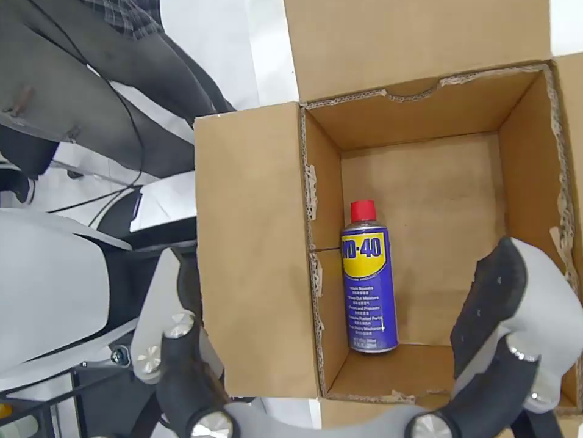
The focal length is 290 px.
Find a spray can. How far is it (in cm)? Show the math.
Location: (370, 284)
Edges: (361, 200), (374, 354)
Apparent size = sqrt((374 - 361)^2 + (354 - 200)^2) = 155 px
True size ≈ 19.5 cm
Distance = focal length * true size / apparent size = 290 * 19.5 / 155 = 36.5 cm
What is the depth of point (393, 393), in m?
0.281
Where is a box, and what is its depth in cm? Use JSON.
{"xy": [418, 3], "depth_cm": 25.1}
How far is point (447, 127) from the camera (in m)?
0.365
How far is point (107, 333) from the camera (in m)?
0.507
